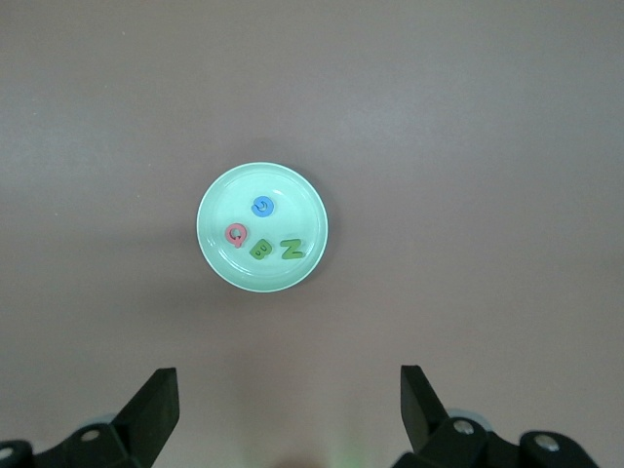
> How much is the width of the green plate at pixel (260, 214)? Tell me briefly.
roughly 19.7 centimetres
